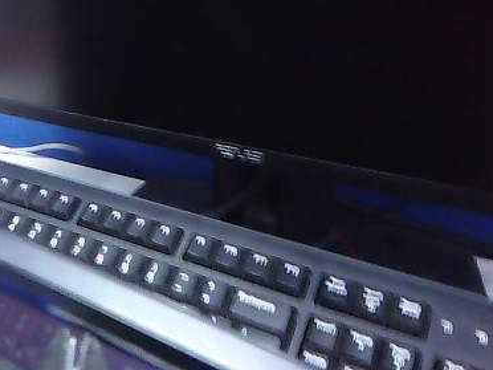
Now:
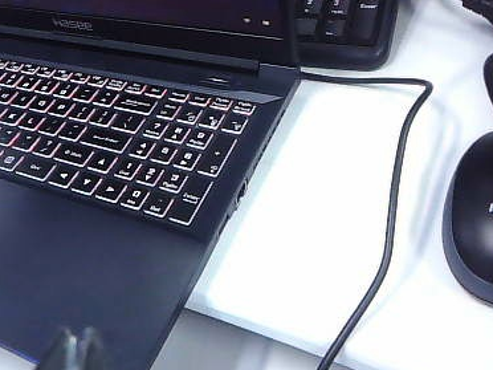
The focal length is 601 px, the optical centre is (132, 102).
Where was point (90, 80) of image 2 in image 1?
out of view
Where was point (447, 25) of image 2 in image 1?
out of view
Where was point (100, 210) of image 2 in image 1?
out of view
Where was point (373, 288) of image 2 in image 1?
out of view
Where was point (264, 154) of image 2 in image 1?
out of view
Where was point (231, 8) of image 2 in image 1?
out of view
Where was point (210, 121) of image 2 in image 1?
out of view
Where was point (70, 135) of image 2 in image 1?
out of view
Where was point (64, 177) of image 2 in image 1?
out of view
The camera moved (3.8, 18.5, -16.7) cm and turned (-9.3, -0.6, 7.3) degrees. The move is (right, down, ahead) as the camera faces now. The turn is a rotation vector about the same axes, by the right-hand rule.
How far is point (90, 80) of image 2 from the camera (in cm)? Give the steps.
Match in image 1: out of view, so can't triangulate
Depth ~ 45.3 cm
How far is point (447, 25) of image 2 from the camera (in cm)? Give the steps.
Match in image 1: out of view, so can't triangulate
Depth ~ 44.0 cm
